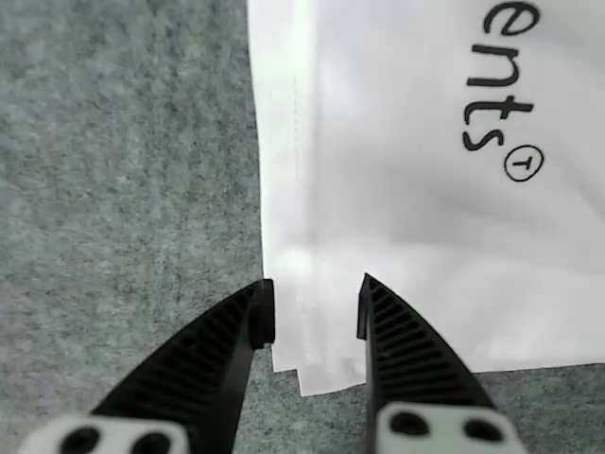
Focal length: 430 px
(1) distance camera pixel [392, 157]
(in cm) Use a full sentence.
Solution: Pixel [392, 157] is at a depth of 13.1 cm.
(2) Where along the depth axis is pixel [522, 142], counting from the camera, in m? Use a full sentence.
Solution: From where the picture was taken, pixel [522, 142] is about 0.133 m away.
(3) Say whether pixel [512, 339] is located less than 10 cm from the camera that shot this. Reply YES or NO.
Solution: NO
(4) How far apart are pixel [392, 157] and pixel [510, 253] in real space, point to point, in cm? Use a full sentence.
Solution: Between pixel [392, 157] and pixel [510, 253], the distance is 5.6 cm.
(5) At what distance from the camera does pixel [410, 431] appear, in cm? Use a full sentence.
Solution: In this image, the depth of pixel [410, 431] is roughly 7.5 cm.
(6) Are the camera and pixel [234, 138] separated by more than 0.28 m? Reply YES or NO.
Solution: NO
